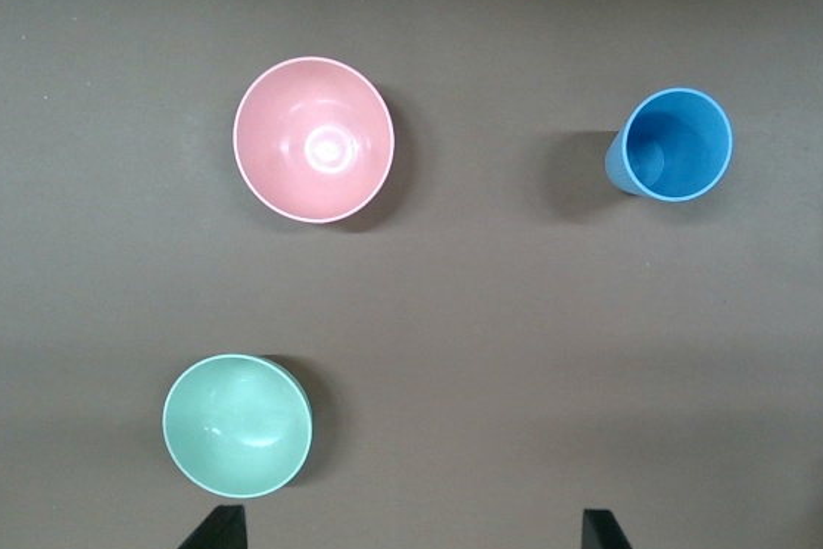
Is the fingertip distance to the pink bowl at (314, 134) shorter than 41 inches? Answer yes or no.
Yes.
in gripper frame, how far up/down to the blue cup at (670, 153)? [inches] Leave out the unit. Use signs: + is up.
6.4
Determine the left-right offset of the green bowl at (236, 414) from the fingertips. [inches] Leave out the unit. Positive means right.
-8.0
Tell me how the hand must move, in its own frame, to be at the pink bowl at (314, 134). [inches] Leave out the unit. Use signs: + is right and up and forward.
(-4.5, 7.1, 14.7)
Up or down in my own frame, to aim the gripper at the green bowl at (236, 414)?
down
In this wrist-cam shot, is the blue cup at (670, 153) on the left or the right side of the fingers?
right
